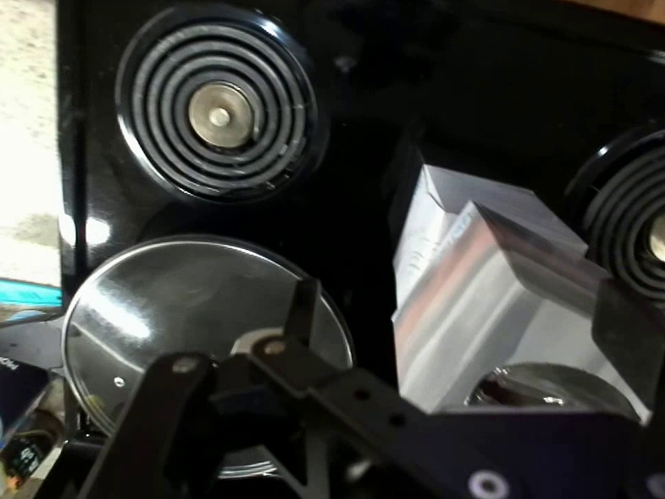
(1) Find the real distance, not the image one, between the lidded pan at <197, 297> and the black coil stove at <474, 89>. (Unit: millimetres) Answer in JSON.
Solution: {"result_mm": 335}
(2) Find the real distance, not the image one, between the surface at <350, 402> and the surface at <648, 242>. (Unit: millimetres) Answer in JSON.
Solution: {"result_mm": 500}
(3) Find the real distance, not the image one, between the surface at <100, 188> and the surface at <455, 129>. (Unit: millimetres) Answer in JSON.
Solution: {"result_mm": 340}
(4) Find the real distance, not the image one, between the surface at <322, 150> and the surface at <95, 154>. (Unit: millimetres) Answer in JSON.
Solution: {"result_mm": 211}
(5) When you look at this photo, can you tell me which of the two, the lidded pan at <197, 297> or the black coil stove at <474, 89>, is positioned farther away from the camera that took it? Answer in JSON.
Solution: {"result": "lidded pan"}
